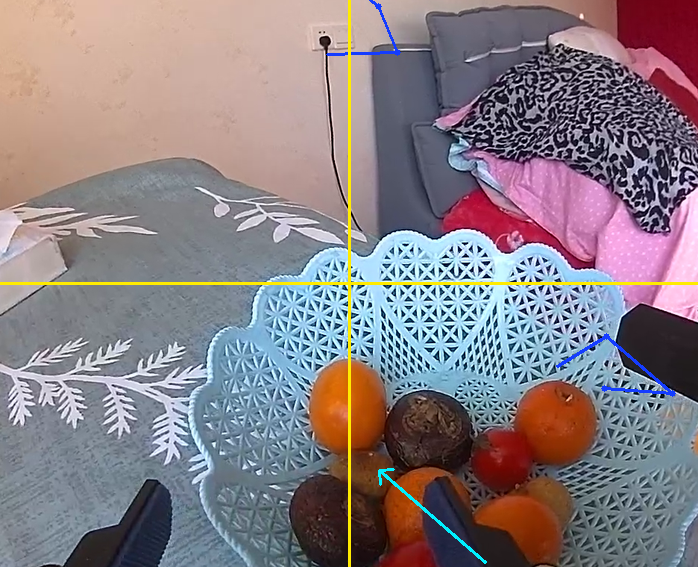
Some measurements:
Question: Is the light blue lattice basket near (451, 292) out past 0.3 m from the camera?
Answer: No

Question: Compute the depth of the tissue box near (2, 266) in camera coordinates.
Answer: 0.301 m

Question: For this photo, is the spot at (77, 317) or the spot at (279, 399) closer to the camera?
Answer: The spot at (279, 399)

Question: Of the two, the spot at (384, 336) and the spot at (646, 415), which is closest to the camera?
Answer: The spot at (646, 415)

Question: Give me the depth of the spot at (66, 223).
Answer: 0.451 m

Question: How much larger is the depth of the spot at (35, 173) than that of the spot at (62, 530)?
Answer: 0.774 m

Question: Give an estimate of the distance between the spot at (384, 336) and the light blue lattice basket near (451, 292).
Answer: 0.047 m

